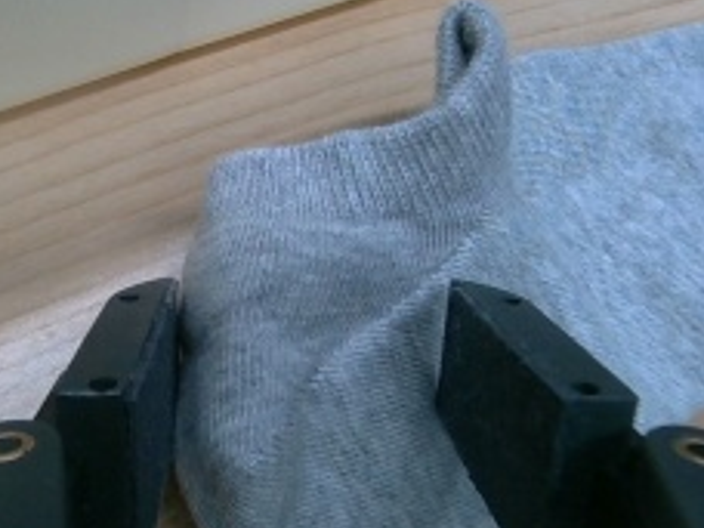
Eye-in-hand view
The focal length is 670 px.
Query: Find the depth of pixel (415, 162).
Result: In this image, the depth of pixel (415, 162) is roughly 0.106 m.
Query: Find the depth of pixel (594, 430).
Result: Pixel (594, 430) is at a depth of 0.071 m.
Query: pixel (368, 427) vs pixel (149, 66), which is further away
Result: From the camera's viewpoint, the farther of pixel (368, 427) and pixel (149, 66) is pixel (149, 66).
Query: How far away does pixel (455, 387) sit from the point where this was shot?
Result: Measured from the camera, pixel (455, 387) is 0.093 m away.
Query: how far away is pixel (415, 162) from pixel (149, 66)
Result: Measured point to point, pixel (149, 66) and pixel (415, 162) are 0.069 m apart.
